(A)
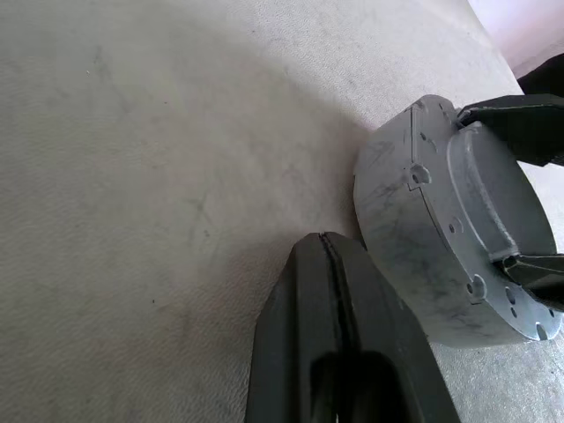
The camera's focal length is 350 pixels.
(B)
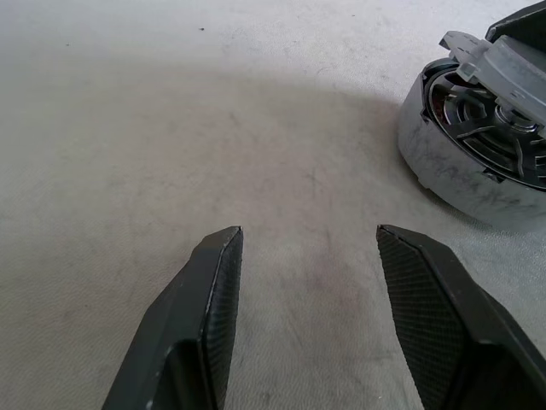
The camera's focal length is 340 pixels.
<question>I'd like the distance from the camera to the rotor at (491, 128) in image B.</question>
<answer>About 4.7 inches from the camera.</answer>
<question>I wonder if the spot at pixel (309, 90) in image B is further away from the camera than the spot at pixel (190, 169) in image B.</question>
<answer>Yep</answer>
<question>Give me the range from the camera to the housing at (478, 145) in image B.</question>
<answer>Somewhere near 4.5 inches.</answer>
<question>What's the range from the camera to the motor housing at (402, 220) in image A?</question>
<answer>Estimated at 3.9 inches.</answer>
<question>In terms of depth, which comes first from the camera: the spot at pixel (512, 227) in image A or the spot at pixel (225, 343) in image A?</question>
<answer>The spot at pixel (225, 343) in image A is closer to the camera.</answer>
